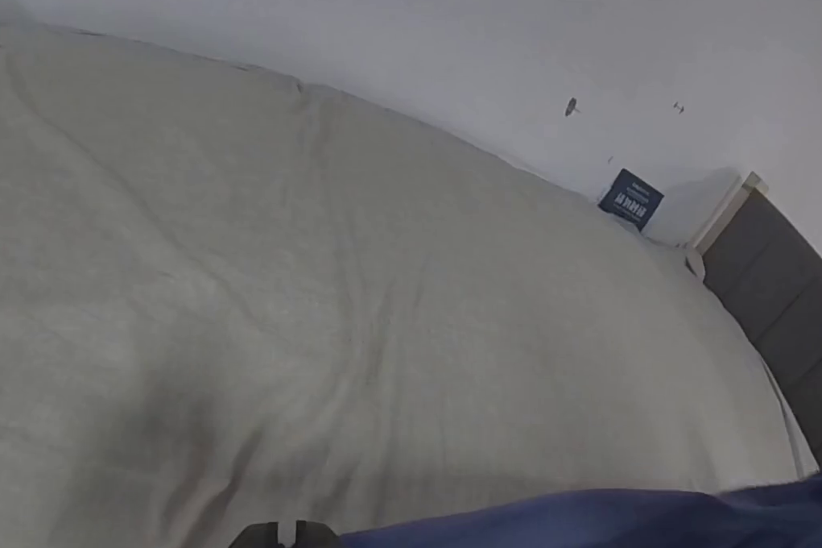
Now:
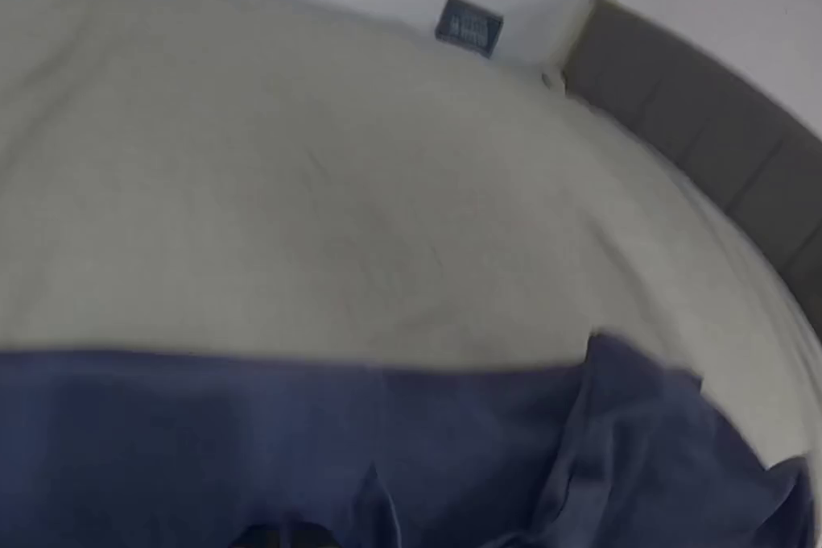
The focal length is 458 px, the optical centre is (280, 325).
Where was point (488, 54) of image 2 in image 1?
[641, 228]
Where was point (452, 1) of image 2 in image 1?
[623, 174]
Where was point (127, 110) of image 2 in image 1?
[446, 459]
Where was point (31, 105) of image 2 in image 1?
[367, 446]
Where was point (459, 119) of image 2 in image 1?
[647, 404]
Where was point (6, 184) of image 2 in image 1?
out of view
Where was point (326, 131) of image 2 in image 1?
[573, 468]
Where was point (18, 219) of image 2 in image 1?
out of view
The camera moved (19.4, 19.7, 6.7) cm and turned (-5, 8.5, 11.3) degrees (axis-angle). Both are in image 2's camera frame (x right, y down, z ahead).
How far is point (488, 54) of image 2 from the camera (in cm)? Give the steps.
Match in image 1: (641, 228)
Lens distortion: too large to triangulate
Depth by eye ≈ 100.8 cm
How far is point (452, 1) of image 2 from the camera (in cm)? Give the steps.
Match in image 1: (623, 174)
Lens distortion: too large to triangulate
Depth by eye ≈ 89.4 cm
